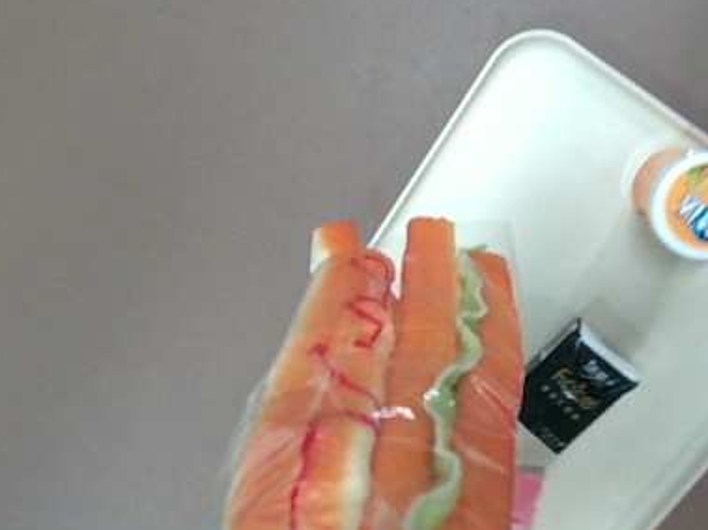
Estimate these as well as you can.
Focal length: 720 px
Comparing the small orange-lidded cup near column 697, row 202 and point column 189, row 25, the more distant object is point column 189, row 25.
